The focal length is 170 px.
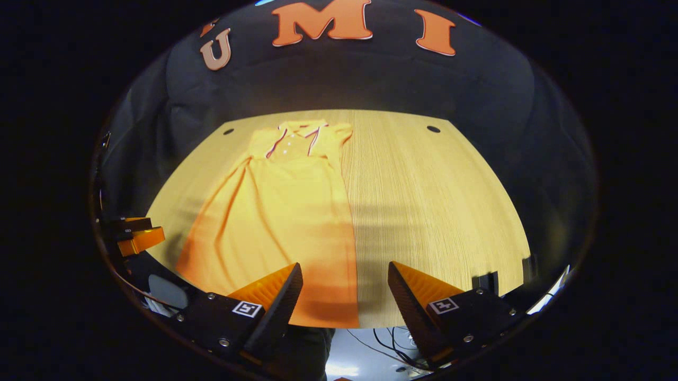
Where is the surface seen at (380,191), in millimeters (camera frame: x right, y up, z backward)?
(78, 8, -318)

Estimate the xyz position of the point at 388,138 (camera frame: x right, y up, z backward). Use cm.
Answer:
(14.2, 18.8, -45.6)

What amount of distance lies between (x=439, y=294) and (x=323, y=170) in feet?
1.055

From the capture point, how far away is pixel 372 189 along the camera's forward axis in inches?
12.62

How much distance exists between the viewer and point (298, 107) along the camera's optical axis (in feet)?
2.054

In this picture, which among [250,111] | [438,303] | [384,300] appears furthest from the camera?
[250,111]

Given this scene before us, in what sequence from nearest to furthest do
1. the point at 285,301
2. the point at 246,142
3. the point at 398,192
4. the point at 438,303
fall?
the point at 438,303 → the point at 285,301 → the point at 398,192 → the point at 246,142

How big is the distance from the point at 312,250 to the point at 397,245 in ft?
0.422

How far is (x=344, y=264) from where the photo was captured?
222mm

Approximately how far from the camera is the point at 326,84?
523 mm

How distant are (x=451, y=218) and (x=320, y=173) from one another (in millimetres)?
279

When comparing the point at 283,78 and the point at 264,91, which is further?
the point at 264,91

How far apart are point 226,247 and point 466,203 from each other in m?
0.465

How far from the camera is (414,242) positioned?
241 mm

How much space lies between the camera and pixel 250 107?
60.9 cm

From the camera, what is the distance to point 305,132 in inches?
19.09

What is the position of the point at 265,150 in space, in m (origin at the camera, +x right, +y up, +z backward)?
(-0.204, 0.141, -0.420)

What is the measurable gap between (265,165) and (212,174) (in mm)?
186

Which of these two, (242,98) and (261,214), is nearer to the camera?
(261,214)

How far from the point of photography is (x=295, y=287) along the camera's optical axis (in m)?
0.117

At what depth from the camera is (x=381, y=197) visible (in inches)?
12.05

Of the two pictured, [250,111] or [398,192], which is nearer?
[398,192]

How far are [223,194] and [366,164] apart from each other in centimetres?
32.5
